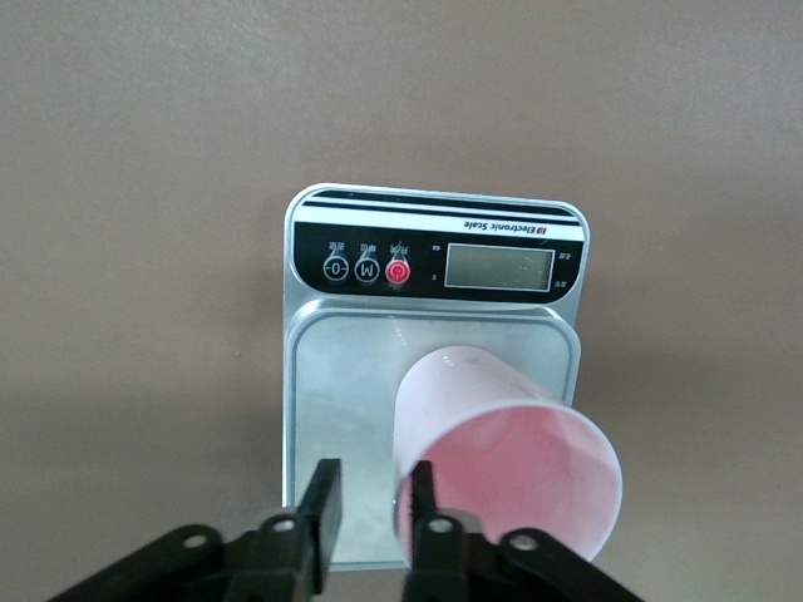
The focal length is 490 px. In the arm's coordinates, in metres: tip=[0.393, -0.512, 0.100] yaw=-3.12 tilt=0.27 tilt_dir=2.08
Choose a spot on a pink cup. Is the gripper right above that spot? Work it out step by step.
Pink cup: at (520, 460)
Going straight down, the gripper lands at: (363, 387)
Offset right in the image ≈ 0.069 m
Offset up in the image ≈ -0.030 m
Image right, in the arm's axes = (cos(yaw), sin(yaw)) = (cos(-3.12), sin(-3.12)) = (-1.000, -0.022)
Image up, in the arm's axes = (-sin(yaw), cos(yaw)) = (0.022, -1.000)
Move = offset right × image right + offset up × image up = 0.069 × (-1.000, -0.022) + (-0.030) × (0.022, -1.000) = (-0.070, 0.028) m
New position = tip + move = (0.393, -0.512) + (-0.070, 0.028) = (0.323, -0.484) m
Distance to move = √((-0.070)² + 0.028²) = 0.075 m
Lined up (within 0.02 m)? 0.075 ≥ 0.02, so no
